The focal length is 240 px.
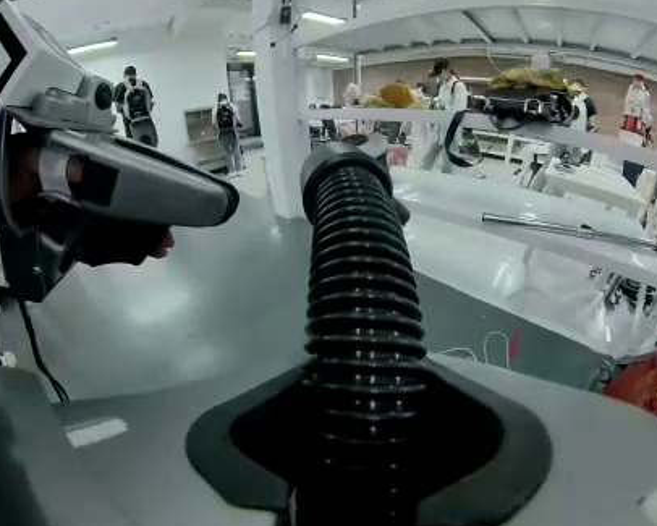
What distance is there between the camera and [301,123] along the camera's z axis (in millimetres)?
1425

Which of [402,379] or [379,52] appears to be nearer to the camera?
[402,379]

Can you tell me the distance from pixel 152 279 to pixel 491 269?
199.4cm

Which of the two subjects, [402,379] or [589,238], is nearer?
[402,379]

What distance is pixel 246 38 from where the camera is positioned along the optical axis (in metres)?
3.977

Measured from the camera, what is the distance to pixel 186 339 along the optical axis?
0.965 metres

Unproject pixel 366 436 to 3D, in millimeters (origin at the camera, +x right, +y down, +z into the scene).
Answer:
(9, 48, 60)

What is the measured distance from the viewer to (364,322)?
0.074m

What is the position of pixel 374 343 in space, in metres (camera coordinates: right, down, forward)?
(0.013, 0.024, 0.070)

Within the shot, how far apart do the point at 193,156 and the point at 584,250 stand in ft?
17.330

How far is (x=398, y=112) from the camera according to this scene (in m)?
0.868

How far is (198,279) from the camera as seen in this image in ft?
4.257

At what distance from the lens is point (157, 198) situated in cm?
10.8

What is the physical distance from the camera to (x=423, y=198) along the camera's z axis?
1.034 meters

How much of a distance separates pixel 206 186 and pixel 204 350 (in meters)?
0.973

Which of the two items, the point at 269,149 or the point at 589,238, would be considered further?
the point at 269,149

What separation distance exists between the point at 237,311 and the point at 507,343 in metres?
1.098

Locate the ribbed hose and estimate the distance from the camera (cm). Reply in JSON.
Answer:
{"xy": [361, 296], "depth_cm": 7.8}

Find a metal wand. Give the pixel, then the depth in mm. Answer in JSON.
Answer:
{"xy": [583, 233], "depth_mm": 592}
